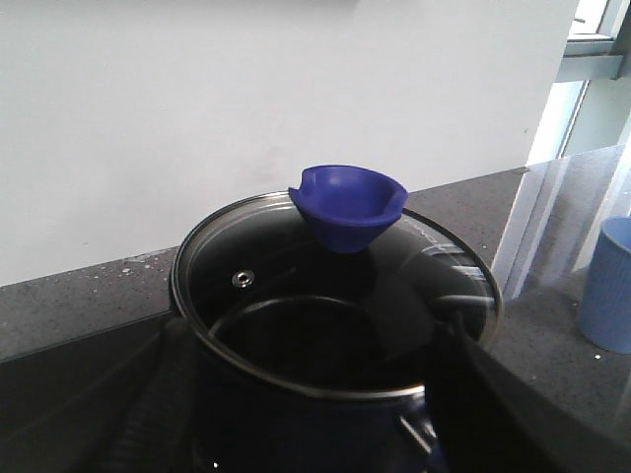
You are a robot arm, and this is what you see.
Question for the scene: gripper goes 0.1 m ahead in its facing direction — is the pale blue ribbed cup still beyond it? Yes or no?
Yes.
Does the pale blue ribbed cup lie on the left-hand or right-hand side of the gripper?
right
